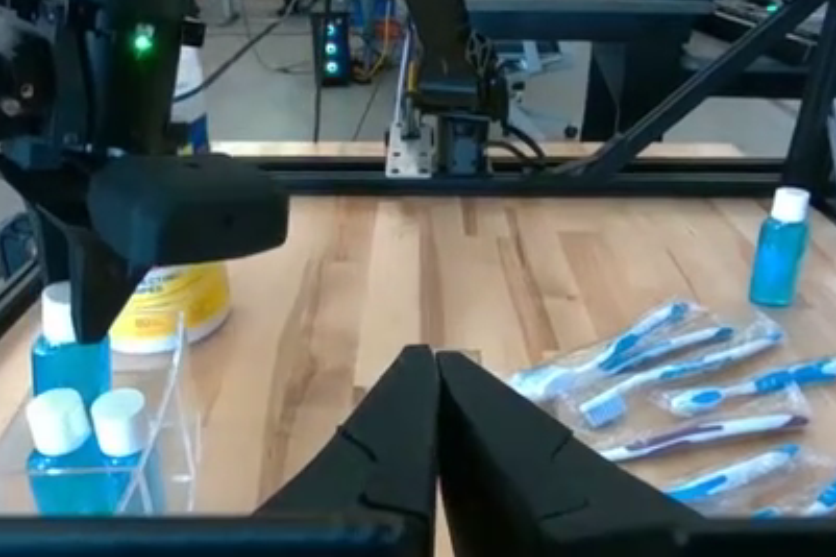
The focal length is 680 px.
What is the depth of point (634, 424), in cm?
43.1
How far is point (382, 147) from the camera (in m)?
0.844
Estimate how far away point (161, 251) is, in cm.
22.8
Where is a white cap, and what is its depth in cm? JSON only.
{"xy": [55, 412], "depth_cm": 29.6}
